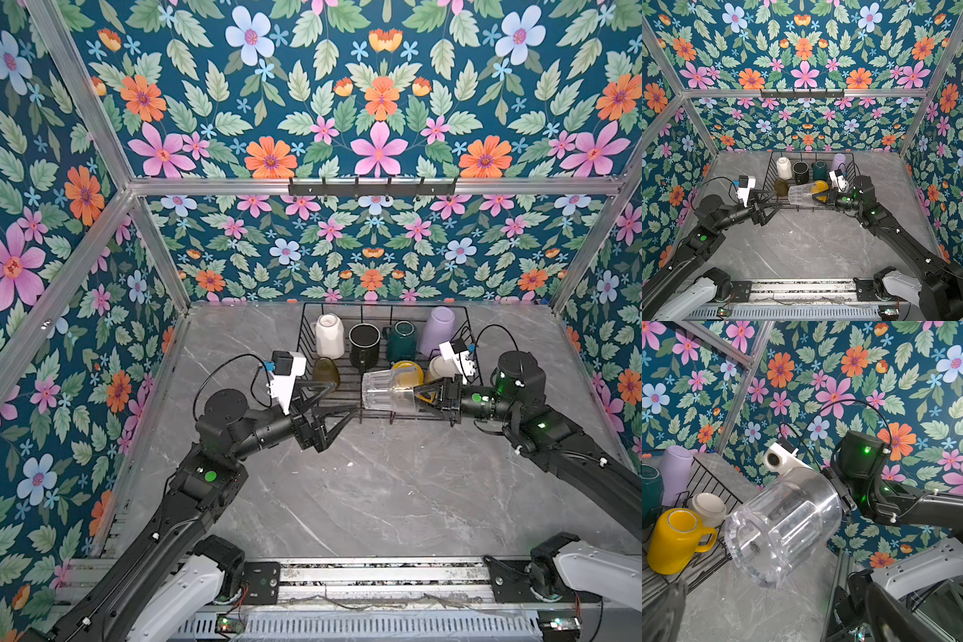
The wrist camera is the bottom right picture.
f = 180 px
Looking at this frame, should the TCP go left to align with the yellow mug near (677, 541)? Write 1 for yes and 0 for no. 1
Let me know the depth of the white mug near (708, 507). 422 mm
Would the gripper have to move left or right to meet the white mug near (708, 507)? left
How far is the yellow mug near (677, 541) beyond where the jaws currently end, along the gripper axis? 182 mm
